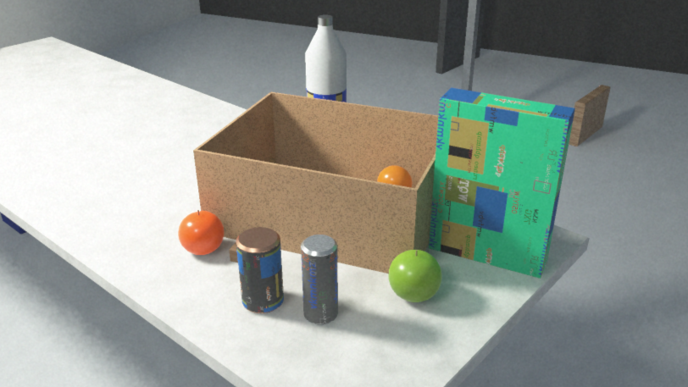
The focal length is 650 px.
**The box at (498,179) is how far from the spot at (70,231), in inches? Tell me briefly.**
Somewhere around 30.8 inches.

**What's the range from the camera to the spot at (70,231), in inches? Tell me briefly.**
48.1 inches.

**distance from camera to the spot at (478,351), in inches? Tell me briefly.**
Looks like 37.1 inches.

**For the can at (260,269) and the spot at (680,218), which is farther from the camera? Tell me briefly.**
Farther: the spot at (680,218)

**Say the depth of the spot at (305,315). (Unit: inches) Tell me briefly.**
Approximately 39.3 inches.

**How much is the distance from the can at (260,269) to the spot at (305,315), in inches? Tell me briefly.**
I get 4.0 inches.

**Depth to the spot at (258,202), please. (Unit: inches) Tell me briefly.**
About 44.7 inches.

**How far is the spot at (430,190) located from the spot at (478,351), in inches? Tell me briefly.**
Best guess: 11.5 inches.

